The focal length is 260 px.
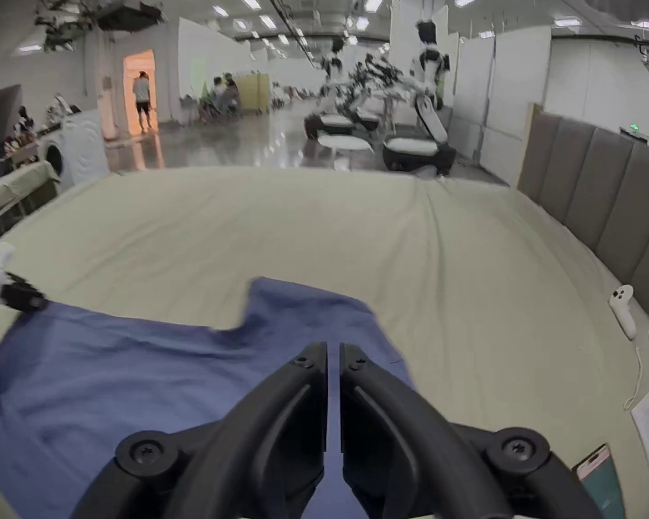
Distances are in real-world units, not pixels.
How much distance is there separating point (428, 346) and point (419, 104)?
2.42m

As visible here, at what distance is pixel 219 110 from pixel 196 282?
22.844ft

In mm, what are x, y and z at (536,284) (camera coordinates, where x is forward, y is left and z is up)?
(387, -404, -56)

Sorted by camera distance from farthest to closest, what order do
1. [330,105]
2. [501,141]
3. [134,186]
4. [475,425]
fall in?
[330,105] > [501,141] > [134,186] > [475,425]

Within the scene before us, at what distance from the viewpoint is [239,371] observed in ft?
0.85

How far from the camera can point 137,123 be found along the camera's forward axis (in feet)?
17.92

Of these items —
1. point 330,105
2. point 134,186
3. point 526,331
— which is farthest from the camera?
point 330,105

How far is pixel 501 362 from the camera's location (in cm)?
26.9

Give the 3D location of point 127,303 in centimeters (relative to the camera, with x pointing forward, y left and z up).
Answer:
(32.5, 30.6, -7.5)

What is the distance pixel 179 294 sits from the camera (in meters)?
0.36

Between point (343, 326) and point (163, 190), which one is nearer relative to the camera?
point (343, 326)

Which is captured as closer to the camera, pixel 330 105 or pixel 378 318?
pixel 378 318

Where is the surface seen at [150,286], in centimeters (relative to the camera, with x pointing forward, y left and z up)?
(36.1, 28.3, -5.0)

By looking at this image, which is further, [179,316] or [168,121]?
[168,121]

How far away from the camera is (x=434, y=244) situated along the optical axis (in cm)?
49.6

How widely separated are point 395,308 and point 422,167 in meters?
2.21

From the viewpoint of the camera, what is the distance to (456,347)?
29.6 centimetres

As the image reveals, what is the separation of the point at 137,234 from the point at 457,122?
4.14 meters

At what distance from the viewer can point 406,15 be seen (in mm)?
3669

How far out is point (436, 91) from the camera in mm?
1922

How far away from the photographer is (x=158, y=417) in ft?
0.67

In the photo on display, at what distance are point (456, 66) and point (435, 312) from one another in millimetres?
4398

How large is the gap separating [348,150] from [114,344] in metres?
1.33
